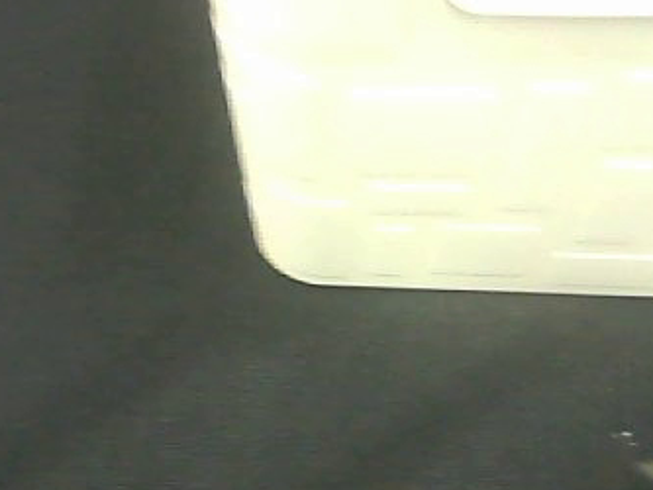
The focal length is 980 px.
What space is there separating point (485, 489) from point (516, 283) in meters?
0.086

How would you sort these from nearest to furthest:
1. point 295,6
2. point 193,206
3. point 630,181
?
point 295,6, point 630,181, point 193,206

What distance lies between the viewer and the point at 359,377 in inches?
14.92

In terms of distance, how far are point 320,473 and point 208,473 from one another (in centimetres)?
4.0

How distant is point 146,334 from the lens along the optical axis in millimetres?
384

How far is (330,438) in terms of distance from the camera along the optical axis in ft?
1.187

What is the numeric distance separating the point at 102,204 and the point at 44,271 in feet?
0.138

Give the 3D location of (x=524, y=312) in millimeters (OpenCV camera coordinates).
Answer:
(78, 27, 401)

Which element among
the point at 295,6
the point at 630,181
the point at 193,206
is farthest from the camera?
the point at 193,206

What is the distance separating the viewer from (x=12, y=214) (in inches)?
16.41

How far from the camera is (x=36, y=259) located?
40.3cm

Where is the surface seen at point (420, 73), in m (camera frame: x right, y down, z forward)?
(0.027, -0.050, 0.297)

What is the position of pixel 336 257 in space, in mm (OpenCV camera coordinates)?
(4, 5, 384)

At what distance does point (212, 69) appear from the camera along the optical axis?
1.578 feet

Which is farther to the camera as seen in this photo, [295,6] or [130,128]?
[130,128]

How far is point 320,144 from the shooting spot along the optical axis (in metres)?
0.326

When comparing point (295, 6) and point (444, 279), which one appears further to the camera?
point (444, 279)

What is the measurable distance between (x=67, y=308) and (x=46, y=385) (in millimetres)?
36

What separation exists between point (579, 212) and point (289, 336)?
0.117 meters

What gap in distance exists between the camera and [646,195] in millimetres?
344

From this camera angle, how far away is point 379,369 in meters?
0.381

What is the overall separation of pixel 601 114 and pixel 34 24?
0.995 ft
